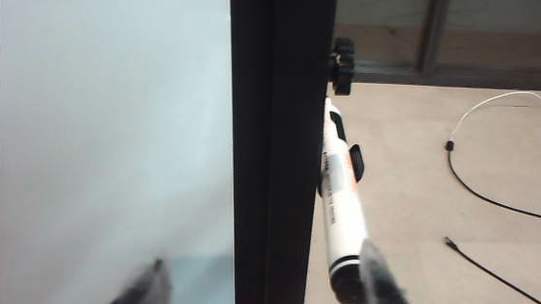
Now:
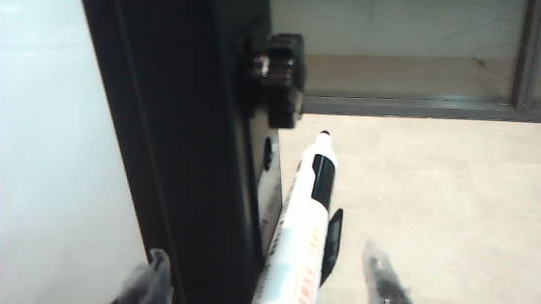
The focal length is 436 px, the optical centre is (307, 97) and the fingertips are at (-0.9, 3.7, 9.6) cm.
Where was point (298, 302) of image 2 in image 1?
[353, 191]
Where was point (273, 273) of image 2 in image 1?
[335, 178]
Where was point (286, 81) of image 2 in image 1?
[350, 70]
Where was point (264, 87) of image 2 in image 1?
[339, 72]
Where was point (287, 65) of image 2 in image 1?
[349, 60]
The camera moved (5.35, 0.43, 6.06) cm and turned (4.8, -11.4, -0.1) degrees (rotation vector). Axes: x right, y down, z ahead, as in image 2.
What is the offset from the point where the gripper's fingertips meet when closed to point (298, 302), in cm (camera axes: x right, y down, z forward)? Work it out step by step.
Same point in image 1: (353, 191)
Lens distortion: small
Without the rotation = (353, 191) rotated by (-4.8, 11.4, 0.1) degrees = (446, 235)
Shift in x = 446 - 298 = 148 px
Pixels from centre = 446 - 307 = 139 px
Depth = (focal length × move right - pixels from centre × move ahead) / shift = (436 × 5.35 - 139 × 6.06) / 148 = (2332.6 - 842.34) / 148 = 1490.26 / 148 = 10.1 cm
Right of the camera = (x - centre x) × depth / focal length = (298 - 307) × 10.1 / 436 = -0.2 cm
Down from the camera = (y - centre y) × depth / focal length = (302 - 97) × 10.1 / 436 = 4.7 cm
From the fingertips = (right, down, depth) - fingertips = (-0.2, 4.7, 10.1) - (-0.9, 3.7, 9.6) = (0.7, 1.0, 0.5) cm
Between the fingers? maybe
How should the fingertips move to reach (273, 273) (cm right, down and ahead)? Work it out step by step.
Same point in image 1: (335, 178)
Lens distortion: small
Without the rotation = (335, 178) rotated by (-4.8, 11.4, 0.1) degrees = (426, 220)
Shift in x = 426 - 273 = 153 px
Pixels from centre = 426 - 307 = 119 px
Depth = (focal length × move right - pixels from centre × move ahead) / shift = (436 × 5.35 - 119 × 6.06) / 153 = (2332.6 - 721.14) / 153 = 1611.46 / 153 = 10.5 cm
Right of the camera = (x - centre x) × depth / focal length = (273 - 307) × 10.5 / 436 = -0.8 cm
Down from the camera = (y - centre y) × depth / focal length = (273 - 97) × 10.5 / 436 = 4.2 cm
From the fingertips = (right, down, depth) - fingertips = (-0.8, 4.2, 10.5) - (-0.9, 3.7, 9.6) = (0.1, 0.5, 0.9) cm
Between the fingers? maybe
